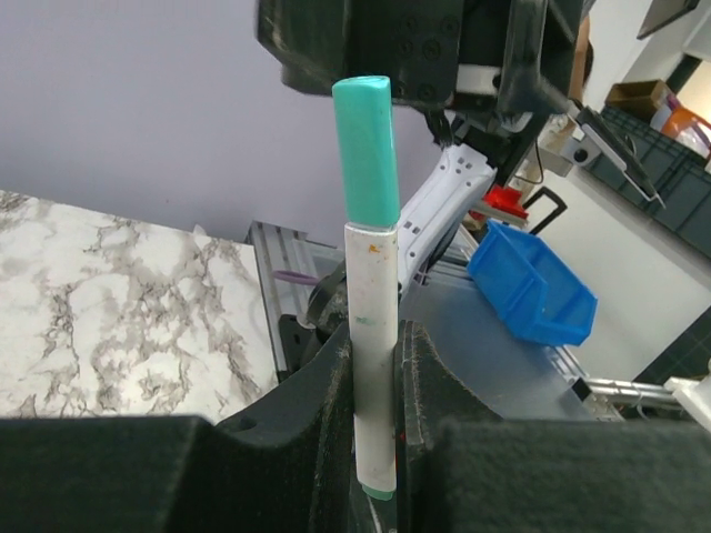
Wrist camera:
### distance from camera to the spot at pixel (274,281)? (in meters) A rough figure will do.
0.65m

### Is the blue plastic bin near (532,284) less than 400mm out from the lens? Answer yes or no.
no

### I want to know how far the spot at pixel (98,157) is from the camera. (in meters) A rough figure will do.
0.64m

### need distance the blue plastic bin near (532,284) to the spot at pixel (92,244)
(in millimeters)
635mm

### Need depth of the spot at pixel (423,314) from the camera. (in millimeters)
754mm

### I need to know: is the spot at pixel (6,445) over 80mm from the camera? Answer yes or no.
no

